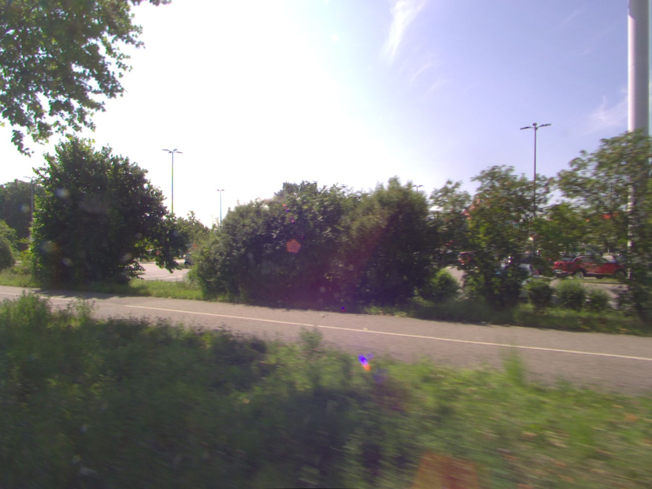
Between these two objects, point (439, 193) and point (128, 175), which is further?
point (128, 175)

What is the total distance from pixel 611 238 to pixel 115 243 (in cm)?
1834

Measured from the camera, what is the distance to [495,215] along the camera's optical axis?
938 cm

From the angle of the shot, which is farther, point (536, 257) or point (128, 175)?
point (128, 175)

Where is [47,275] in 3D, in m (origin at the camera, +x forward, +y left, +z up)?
(17.19, 12.33, -1.31)

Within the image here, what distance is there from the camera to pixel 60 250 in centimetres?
1630

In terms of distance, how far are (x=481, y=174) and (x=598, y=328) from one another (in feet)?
13.3

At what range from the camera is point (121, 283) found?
56.6ft

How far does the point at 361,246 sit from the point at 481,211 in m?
3.03

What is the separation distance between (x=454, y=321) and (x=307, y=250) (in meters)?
4.81

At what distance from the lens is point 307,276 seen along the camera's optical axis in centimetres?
1185

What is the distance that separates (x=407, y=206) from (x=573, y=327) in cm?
434

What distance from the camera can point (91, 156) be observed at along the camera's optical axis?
17554 mm

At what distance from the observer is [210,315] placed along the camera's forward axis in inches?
365

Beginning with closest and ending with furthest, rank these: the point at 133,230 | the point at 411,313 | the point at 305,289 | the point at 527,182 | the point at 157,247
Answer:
the point at 411,313
the point at 527,182
the point at 305,289
the point at 133,230
the point at 157,247

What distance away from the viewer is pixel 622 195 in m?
8.11

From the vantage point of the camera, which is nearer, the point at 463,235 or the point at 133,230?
the point at 463,235

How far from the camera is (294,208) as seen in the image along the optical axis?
37.9 ft

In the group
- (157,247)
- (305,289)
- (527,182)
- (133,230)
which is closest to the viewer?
(527,182)

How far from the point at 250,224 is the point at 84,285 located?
9.21 metres

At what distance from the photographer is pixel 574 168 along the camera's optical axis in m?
9.24

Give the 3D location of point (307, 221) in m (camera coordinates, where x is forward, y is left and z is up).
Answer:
(11.97, 0.57, 0.65)

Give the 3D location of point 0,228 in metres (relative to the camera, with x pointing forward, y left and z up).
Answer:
(25.06, 21.06, 0.97)
